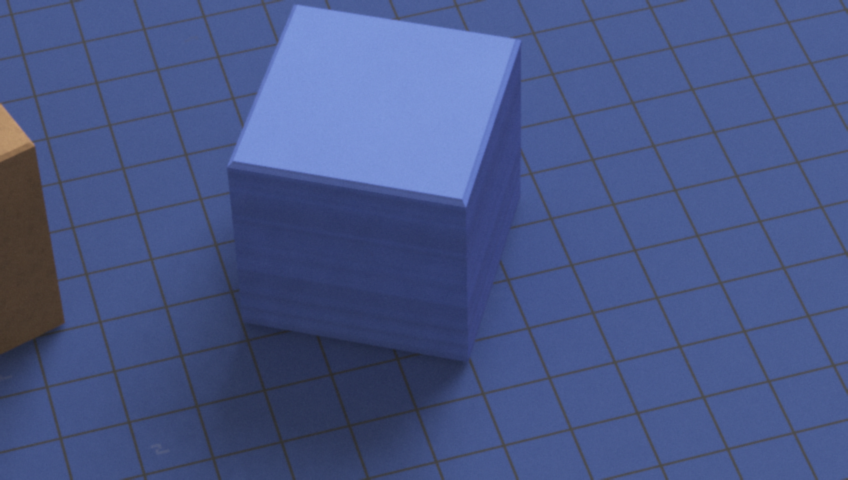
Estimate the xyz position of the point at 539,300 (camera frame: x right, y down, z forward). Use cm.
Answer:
(2.5, 1.3, 62.1)

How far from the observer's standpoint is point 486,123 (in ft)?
1.930

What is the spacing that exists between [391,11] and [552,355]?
0.112 m

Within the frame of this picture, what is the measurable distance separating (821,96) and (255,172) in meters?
0.148

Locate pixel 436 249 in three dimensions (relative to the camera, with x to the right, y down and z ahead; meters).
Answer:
(0.003, 0.002, 0.585)

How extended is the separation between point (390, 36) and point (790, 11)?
119 mm

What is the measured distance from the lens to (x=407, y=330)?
60.6 cm

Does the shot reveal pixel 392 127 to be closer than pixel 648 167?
Yes

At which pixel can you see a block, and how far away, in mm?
(377, 181), 578 mm

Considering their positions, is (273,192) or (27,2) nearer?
(273,192)

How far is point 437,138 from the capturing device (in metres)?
0.586

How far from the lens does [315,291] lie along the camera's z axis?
60.4 centimetres

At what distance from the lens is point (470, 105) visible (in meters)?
0.592

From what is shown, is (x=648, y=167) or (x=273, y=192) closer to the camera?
(x=273, y=192)

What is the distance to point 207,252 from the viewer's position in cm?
63.3

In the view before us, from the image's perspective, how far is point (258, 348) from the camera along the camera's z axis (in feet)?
2.013

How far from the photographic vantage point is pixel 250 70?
671 mm

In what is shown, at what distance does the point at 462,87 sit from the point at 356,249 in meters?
0.040
